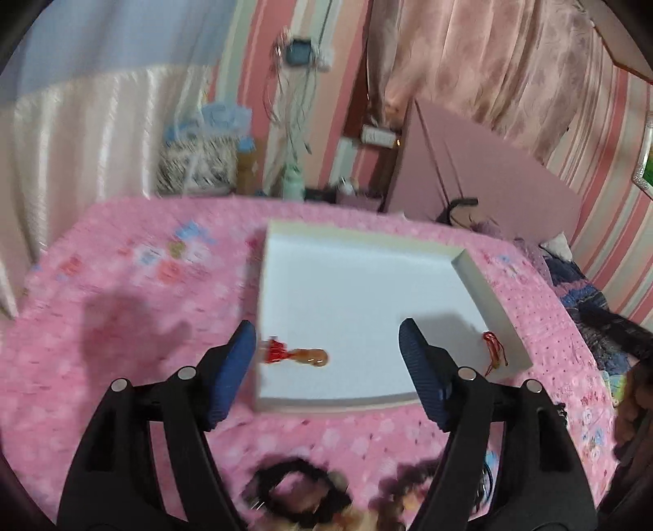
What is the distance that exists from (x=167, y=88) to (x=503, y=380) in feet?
2.385

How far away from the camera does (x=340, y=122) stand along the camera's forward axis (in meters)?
0.912

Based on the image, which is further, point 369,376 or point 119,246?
point 119,246

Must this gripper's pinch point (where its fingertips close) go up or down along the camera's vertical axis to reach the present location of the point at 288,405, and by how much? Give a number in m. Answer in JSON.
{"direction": "down", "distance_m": 0.085}

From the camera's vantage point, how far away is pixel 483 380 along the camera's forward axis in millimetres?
65

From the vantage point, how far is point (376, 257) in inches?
14.33

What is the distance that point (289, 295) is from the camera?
0.906 ft

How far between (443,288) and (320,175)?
2.754 ft

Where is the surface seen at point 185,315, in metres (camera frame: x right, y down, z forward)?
(-0.140, 0.055, 0.219)

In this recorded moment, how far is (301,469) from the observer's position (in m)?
0.139

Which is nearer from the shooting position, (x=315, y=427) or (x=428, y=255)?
(x=315, y=427)

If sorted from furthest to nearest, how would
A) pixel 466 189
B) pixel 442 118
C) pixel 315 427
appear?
1. pixel 466 189
2. pixel 442 118
3. pixel 315 427

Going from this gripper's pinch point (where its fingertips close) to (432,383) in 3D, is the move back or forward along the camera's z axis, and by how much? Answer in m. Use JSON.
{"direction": "back", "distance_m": 0.057}

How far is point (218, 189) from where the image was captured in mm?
594

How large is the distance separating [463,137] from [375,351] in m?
1.088

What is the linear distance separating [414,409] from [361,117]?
1015 mm

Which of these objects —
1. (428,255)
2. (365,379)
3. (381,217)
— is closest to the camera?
(365,379)

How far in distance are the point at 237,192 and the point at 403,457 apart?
0.792 m

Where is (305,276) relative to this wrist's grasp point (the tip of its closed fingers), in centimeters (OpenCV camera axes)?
(-2.5, -1.6, 17.4)

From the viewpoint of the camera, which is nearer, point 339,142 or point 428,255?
point 428,255

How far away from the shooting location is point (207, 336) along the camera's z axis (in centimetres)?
21.1

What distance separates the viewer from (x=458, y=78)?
0.773 meters

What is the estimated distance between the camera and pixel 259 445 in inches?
5.94

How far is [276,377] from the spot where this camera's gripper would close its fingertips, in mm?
106

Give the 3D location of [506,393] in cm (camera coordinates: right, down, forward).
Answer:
(6.1, 4.5, 6.0)

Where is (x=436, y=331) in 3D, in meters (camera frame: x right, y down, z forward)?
(0.135, 0.087, 0.282)

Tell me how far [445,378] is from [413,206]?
1.067 meters
